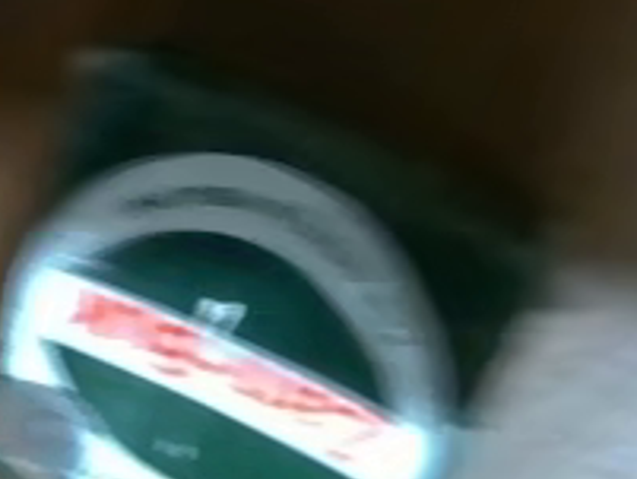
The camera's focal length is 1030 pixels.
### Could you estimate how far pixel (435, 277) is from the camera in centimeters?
12.3 centimeters

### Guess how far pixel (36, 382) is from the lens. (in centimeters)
13.5 centimeters

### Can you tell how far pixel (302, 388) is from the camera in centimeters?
12.7 centimeters

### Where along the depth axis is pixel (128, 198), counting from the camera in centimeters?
12.7 centimeters

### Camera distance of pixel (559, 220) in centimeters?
14.1 centimeters

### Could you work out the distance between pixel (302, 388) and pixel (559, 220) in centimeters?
4.2 centimeters

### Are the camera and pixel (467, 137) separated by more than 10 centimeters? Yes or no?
Yes

